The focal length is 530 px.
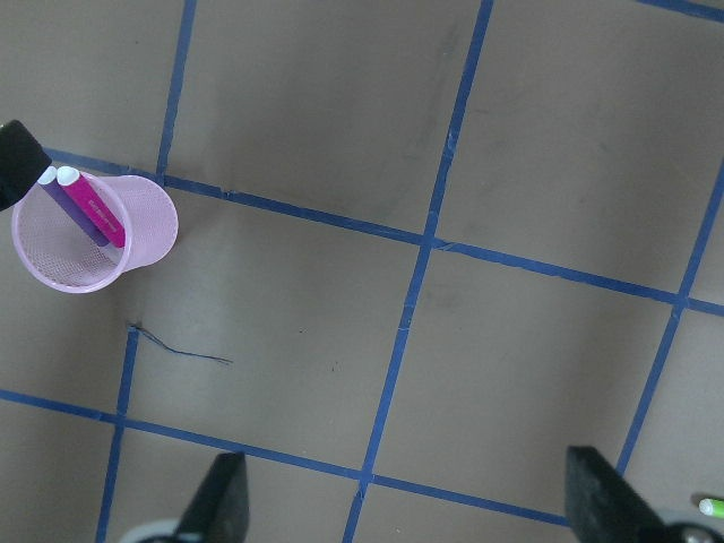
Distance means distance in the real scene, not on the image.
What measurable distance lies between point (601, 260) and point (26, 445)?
0.583 metres

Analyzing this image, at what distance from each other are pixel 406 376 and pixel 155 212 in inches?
10.51

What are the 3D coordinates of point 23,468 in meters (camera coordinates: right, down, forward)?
(-0.344, 0.199, 0.527)

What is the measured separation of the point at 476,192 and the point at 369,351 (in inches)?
6.93

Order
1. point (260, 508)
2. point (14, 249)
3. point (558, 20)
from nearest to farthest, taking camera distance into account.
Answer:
point (558, 20)
point (14, 249)
point (260, 508)

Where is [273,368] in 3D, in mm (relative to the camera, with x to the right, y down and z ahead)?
(-87, 92, 502)

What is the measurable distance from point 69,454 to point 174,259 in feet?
0.755

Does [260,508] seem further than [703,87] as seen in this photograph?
Yes

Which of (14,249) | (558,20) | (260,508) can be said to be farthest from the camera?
(260,508)

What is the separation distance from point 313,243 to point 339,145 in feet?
0.298

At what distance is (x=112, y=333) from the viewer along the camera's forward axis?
0.499m

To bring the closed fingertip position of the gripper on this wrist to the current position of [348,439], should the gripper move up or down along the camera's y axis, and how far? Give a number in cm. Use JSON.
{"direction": "down", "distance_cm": 10.6}

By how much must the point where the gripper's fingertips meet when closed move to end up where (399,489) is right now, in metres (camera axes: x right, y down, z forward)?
(0.023, 0.158, 0.361)

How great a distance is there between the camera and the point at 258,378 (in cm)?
50.4

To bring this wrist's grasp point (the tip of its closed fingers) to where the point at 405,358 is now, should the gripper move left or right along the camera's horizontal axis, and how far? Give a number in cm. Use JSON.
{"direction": "right", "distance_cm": 2.7}

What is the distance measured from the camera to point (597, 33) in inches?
17.41

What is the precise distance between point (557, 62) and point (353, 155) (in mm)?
190

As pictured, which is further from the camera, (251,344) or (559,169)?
(251,344)

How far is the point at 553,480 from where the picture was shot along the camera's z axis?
1.690ft

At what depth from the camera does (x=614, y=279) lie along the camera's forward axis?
47.9 cm

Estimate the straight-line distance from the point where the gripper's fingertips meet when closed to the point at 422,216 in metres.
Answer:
0.333

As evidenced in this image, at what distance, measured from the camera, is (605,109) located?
1.486 feet

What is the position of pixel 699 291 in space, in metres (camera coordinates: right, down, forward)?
(0.306, 0.018, 0.479)

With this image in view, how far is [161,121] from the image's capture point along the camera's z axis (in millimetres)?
464

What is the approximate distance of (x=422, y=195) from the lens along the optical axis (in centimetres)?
47.0

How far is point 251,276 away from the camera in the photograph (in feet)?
1.596

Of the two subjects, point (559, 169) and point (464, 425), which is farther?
point (464, 425)
